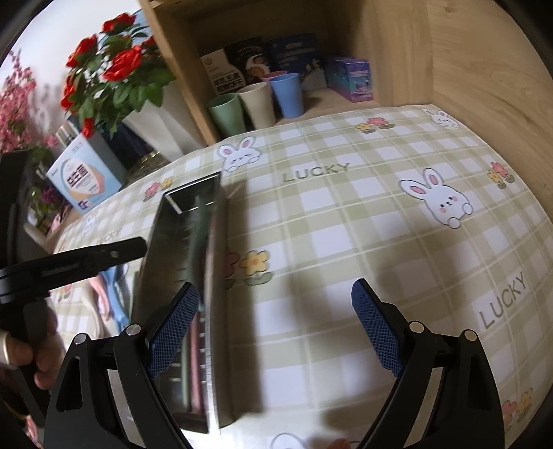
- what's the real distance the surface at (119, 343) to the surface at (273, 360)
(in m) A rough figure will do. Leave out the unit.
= 0.13
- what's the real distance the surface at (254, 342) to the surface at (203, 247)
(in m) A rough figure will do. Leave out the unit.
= 0.13
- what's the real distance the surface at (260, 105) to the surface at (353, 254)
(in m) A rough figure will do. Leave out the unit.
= 0.38
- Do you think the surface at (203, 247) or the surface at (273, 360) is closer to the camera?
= surface at (273, 360)
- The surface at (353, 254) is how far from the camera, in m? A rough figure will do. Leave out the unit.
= 0.19
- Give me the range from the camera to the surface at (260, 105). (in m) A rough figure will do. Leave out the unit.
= 0.41
